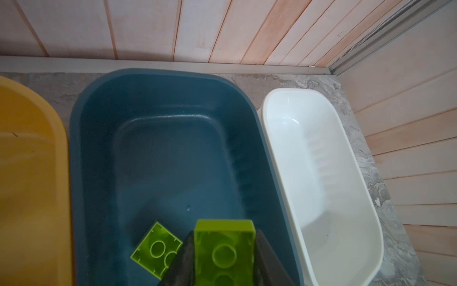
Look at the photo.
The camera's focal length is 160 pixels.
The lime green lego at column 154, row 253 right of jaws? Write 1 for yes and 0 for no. 0
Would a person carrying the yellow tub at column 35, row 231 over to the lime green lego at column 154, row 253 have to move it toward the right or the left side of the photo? Right
